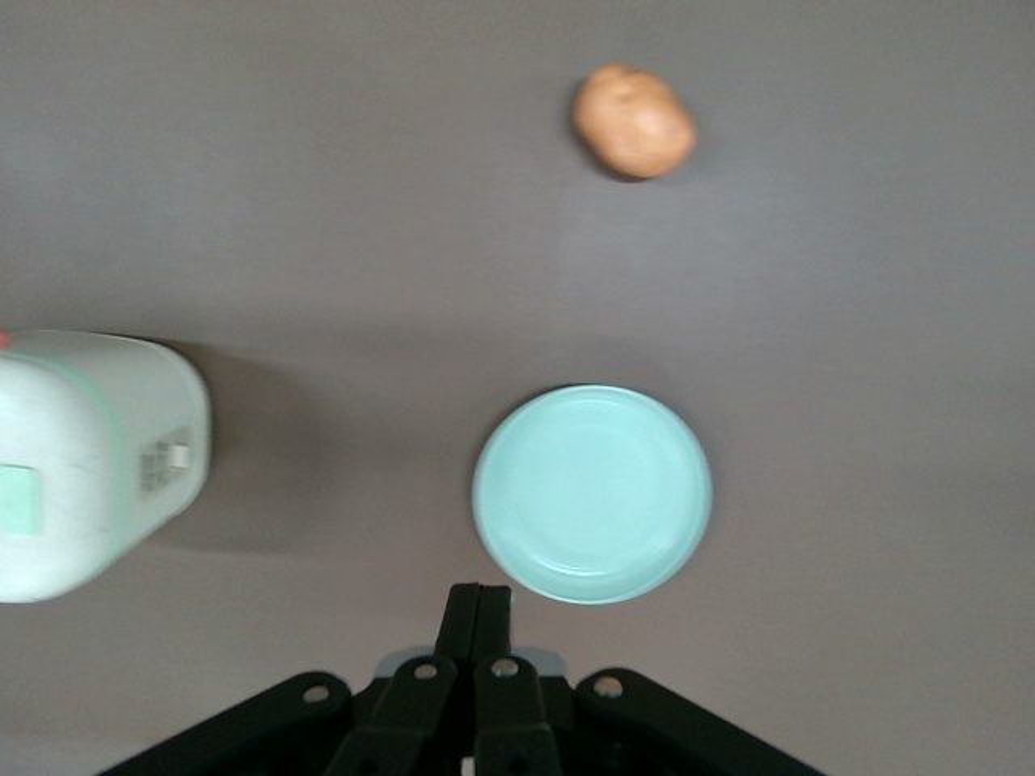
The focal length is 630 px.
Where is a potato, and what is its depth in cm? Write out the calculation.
Position in the image: (631, 120)
Endpoints: (595, 71), (669, 170)
Size in the image = √((669 − 595)² + (170 − 71)²) = 124 px
Actual size ≈ 9.2 cm
Distance = focal length × actual size / size in the image = 630 × 9.2 / 124 = 46.7 cm
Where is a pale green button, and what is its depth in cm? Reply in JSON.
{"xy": [20, 480], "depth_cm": 37.1}
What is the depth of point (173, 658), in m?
0.60
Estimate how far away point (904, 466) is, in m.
0.55
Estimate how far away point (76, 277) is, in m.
0.53
